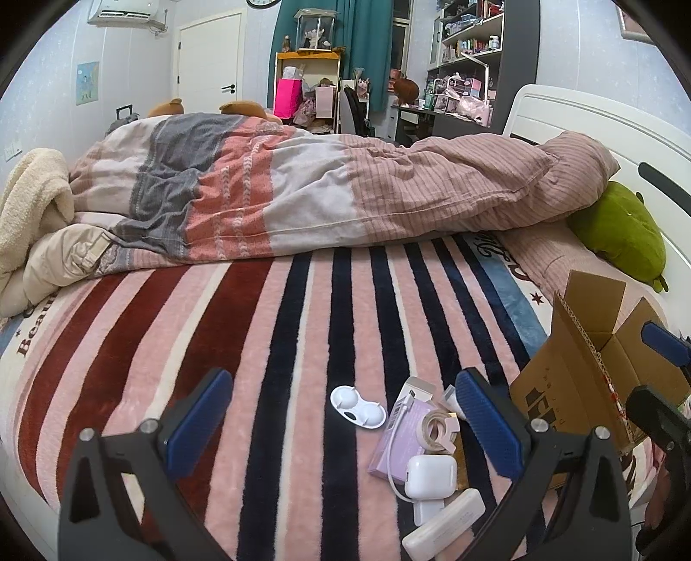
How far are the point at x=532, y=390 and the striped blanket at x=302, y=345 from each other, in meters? 0.282 m
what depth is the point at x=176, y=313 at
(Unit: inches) 13.0 in
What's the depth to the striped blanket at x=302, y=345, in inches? 12.5 in
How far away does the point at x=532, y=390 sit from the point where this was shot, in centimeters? 22.9 cm
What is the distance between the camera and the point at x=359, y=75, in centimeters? 194.6 cm
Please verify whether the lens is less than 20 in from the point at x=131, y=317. Yes
